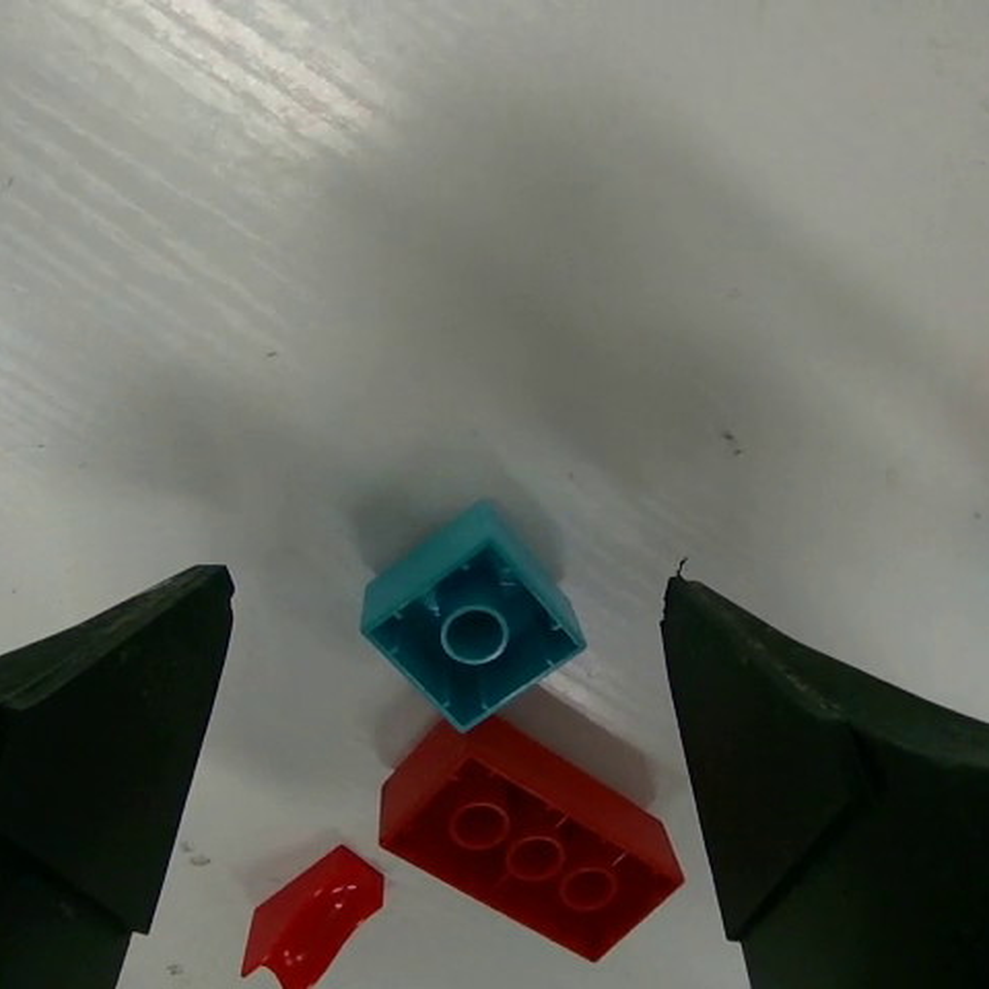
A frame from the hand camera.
In OpenGL-style texture coordinates with v = 0 at the bottom of the image, which has the smaller v, the red lego at (x=485, y=808) or the cyan lego at (x=470, y=617)?
The red lego.

Which side of the photo, top or bottom, should a crop start from so that the red lego at (x=485, y=808) disappears before the cyan lego at (x=470, y=617)?
Bottom.

